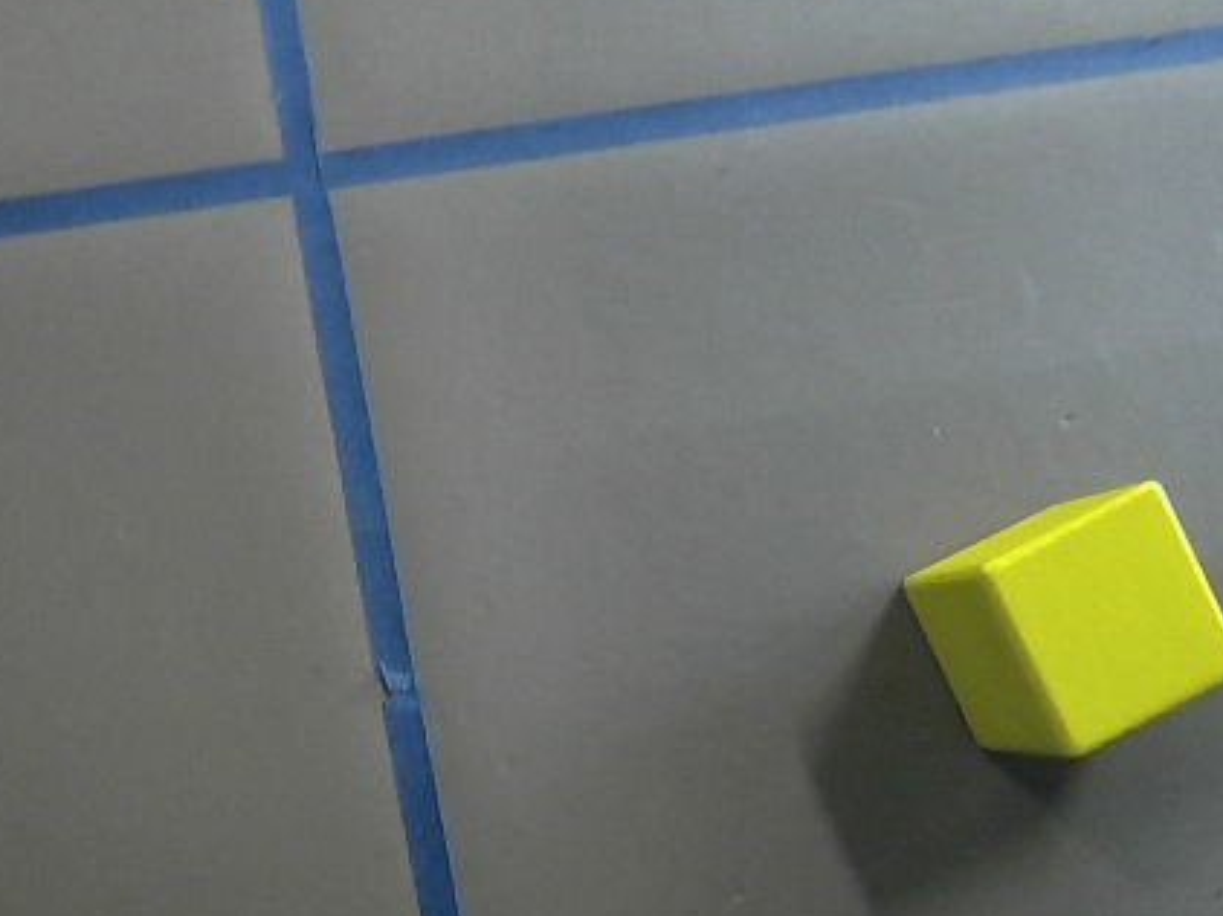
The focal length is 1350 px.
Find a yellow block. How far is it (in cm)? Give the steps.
Location: (1076, 621)
Endpoints: (951, 689), (1197, 566)
Span in pixels = √((1197 - 951)² + (689 - 566)²) = 275 px
Actual span ≈ 6.4 cm
Distance = focal length · actual span / span in pixels = 1350 · 6.4 / 275 = 31.4 cm
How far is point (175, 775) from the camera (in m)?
0.337
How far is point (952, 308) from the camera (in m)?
0.362
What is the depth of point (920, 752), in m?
0.354
